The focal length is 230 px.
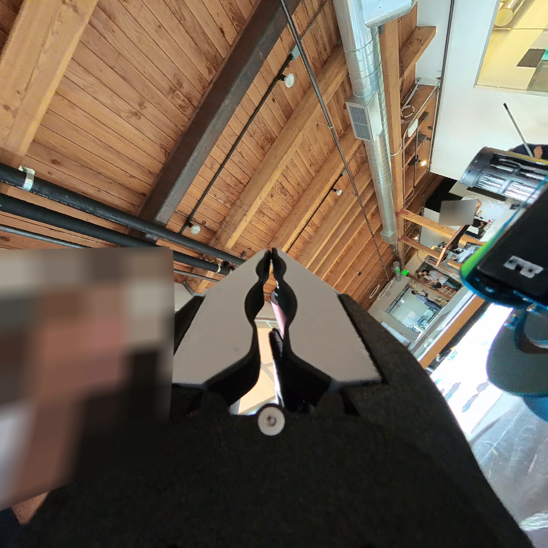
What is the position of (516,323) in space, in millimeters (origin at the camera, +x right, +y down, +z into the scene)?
(109, 22, 104)

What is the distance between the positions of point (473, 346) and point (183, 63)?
281.4 centimetres

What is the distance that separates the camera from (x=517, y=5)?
118.12 inches

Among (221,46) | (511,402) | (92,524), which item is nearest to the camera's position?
(92,524)

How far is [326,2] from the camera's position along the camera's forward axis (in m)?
2.568

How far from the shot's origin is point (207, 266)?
2.908 m

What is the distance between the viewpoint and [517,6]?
300.8 centimetres

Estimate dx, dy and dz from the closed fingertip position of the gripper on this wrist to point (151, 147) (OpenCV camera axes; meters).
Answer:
(-1.181, -1.208, 2.064)

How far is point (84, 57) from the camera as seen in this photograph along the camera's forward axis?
1633 millimetres

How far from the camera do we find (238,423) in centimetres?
5.1

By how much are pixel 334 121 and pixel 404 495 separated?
442.9cm

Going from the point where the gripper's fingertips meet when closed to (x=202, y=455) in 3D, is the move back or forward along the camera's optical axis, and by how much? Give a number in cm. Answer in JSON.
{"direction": "back", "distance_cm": 10.6}

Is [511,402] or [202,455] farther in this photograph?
[511,402]

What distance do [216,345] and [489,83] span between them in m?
6.254

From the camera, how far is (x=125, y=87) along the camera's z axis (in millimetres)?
1862

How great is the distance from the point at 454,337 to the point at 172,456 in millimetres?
1148

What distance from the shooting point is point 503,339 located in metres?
0.102

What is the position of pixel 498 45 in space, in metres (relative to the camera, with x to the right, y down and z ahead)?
(3.358, -3.413, 3.435)

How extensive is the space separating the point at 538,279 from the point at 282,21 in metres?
2.998

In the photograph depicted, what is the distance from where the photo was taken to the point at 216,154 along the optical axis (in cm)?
267.1

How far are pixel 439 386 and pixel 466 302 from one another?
2.339 feet

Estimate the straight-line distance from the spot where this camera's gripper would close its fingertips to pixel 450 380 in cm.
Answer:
45.1

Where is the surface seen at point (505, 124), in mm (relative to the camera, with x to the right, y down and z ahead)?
(4278, -2767, 4241)

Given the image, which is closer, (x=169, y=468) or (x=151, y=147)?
(x=169, y=468)

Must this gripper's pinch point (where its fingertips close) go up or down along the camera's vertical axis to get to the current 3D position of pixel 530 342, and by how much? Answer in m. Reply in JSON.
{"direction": "down", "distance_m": 0.040}

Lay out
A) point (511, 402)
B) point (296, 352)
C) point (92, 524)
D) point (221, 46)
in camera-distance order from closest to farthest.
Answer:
point (92, 524)
point (296, 352)
point (511, 402)
point (221, 46)
